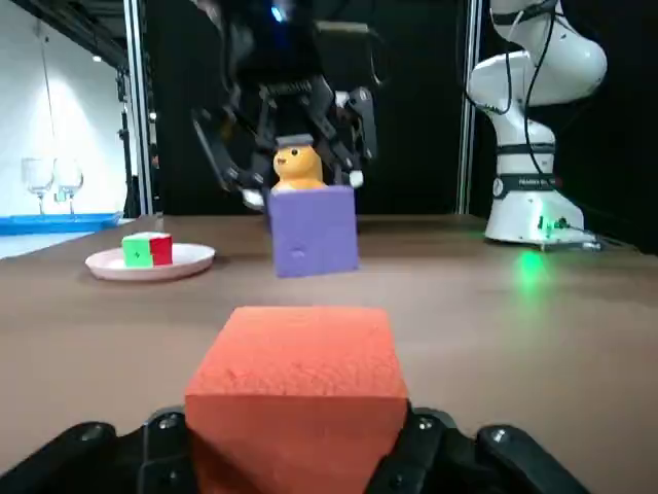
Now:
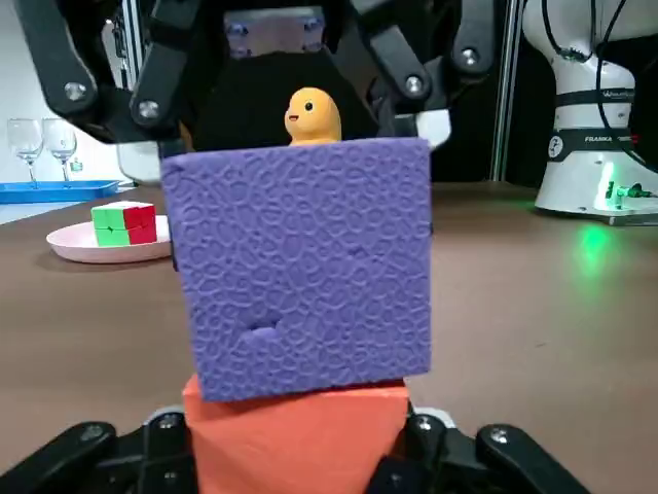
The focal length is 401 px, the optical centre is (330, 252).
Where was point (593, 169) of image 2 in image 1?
[527, 205]
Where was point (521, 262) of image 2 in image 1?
[460, 278]
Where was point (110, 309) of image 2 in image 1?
[150, 310]
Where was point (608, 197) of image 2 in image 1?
[539, 228]
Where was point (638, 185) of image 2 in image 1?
[563, 219]
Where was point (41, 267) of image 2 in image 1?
[83, 283]
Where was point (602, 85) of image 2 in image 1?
[531, 140]
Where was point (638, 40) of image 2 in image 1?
[555, 106]
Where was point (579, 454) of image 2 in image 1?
[456, 376]
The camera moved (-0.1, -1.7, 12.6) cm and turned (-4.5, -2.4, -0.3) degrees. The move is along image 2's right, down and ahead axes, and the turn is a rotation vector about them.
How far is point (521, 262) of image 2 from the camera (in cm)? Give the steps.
Same point in image 1: (460, 278)
Lens distortion: small
With the camera's turn undone = (460, 278) rotated by (4.5, 2.4, 0.3) degrees = (478, 247)
Disparity in x = 478 − 521 = -43 px
Pixels from centre = 478 − 330 = 148 px
Depth = (focal length × move right − pixels from centre × move ahead) / disparity = (401 × (-0.1) − 148 × 12.6) / (-43) = (-40.1 − 1864.8) / (-43) = -1904.9 / (-43) = 44.3 cm
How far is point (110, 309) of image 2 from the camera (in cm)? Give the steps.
Same point in image 1: (150, 310)
Lens distortion: small
With the camera's turn undone = (150, 310) rotated by (4.5, 2.4, 0.3) degrees = (171, 277)
Disparity in x = 171 − 110 = 61 px
Pixels from centre = 171 − 330 = -159 px
Depth = (focal length × move right − pixels from centre × move ahead) / disparity = (401 × (-0.1) − (-159) × 12.6) / 61 = (-40.1 − (-2003.4)) / 61 = 1963.3 / 61 = 32.2 cm
